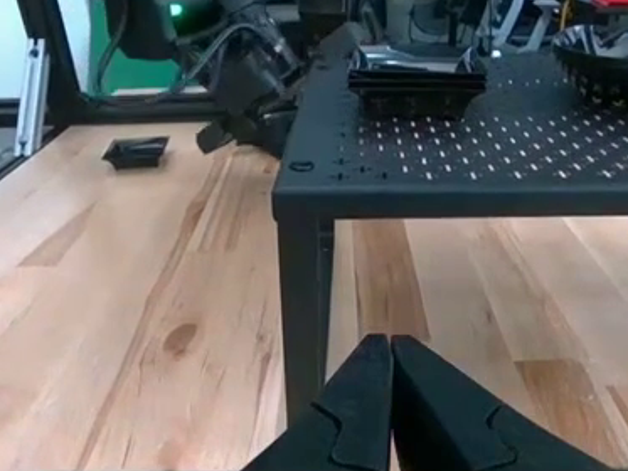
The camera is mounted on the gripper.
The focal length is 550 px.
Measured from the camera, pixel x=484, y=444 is 0.06 m away.
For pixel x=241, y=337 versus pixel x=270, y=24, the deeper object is pixel x=270, y=24.
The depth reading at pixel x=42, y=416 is 0.28 m.
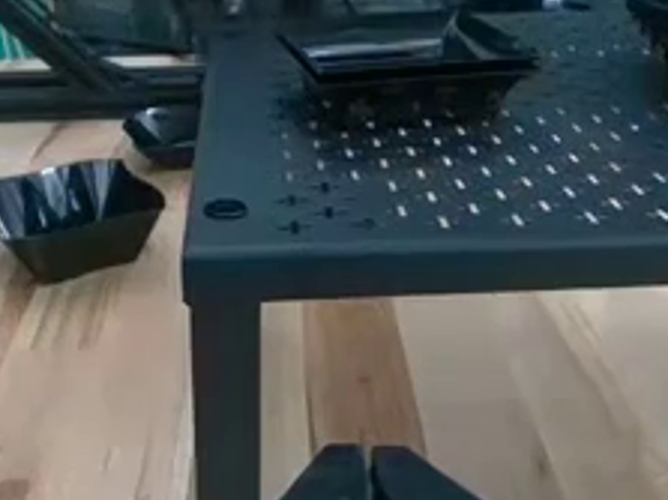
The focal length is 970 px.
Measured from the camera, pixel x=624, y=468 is 0.35 m away.
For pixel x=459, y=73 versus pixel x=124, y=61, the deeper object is pixel x=124, y=61.
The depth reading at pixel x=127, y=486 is 0.34 m.
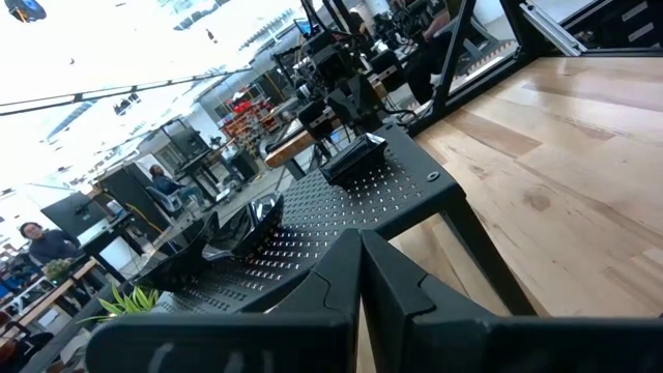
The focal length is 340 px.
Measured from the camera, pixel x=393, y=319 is 0.07 m away.
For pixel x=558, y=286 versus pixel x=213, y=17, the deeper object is pixel x=213, y=17.
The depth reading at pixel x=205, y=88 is 4.29 m.
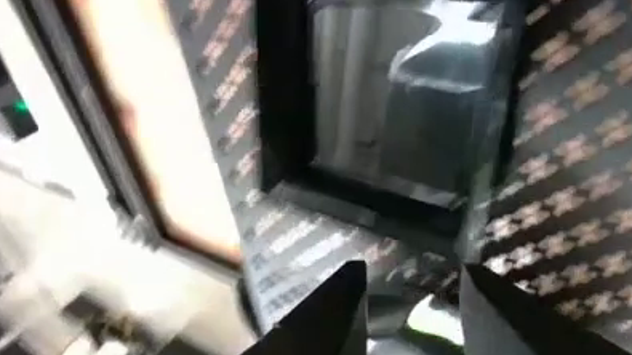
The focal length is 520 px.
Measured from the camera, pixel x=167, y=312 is 3.34 m away.
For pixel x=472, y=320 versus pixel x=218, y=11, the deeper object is pixel x=218, y=11.
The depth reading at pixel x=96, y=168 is 0.61 m.
